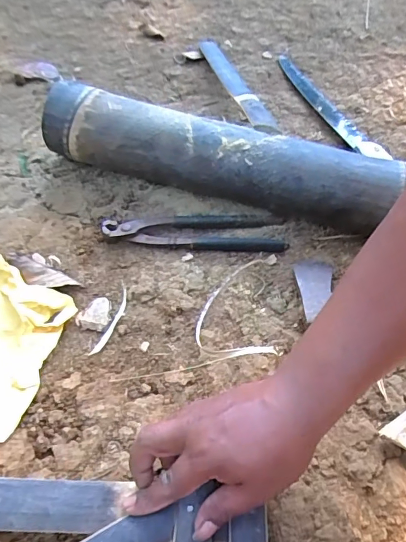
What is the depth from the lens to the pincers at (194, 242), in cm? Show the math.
Opposite edges: (100, 224), (281, 224)
True size across the view ≈ 22.1 cm
Size in pixels = 281 - 100 = 181 px
Focal length ≈ 430 px
Distance = focal length · true size / size in pixels = 430 · 22.1 / 181 = 52.5 cm
